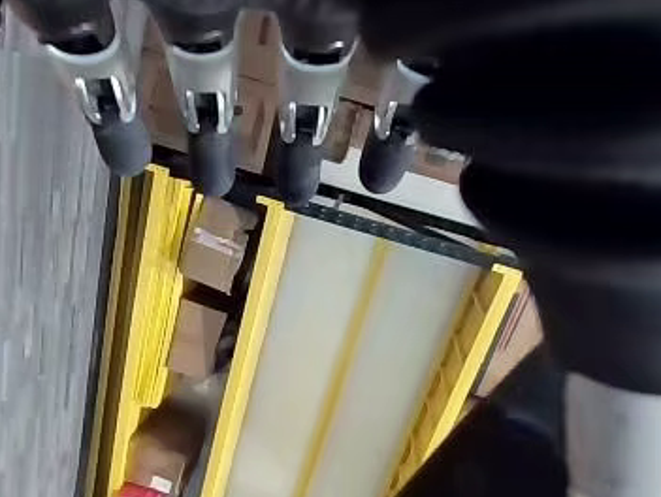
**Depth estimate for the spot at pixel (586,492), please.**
84 mm.

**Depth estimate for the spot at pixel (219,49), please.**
167 mm.

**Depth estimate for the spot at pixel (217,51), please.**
167 mm.

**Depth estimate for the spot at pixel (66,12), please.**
119 mm.

